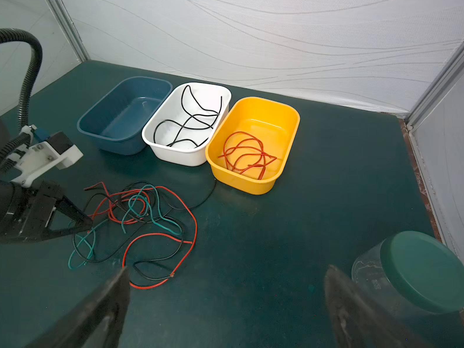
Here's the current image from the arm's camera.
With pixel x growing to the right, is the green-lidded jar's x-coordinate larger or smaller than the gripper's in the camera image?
larger
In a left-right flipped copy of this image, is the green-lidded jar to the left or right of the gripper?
left
